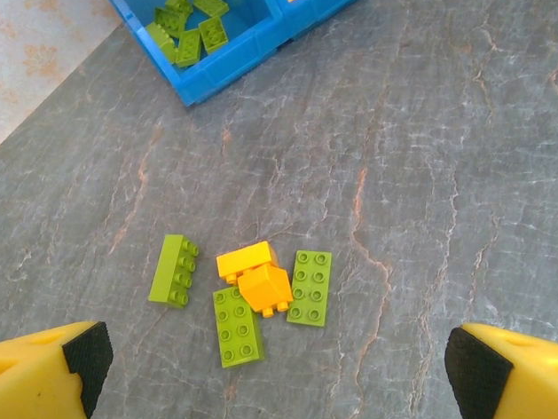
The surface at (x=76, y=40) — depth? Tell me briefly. About 55.5 centimetres from the camera.
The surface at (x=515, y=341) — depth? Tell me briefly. About 7.9 centimetres from the camera.
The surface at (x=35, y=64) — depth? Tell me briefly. About 52.6 centimetres from the camera.
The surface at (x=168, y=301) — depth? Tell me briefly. About 30.6 centimetres from the camera.
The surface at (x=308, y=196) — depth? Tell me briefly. About 35.1 centimetres from the camera.
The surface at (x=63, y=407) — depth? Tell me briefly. About 7.4 centimetres from the camera.
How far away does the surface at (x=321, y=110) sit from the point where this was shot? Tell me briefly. About 39.6 centimetres.
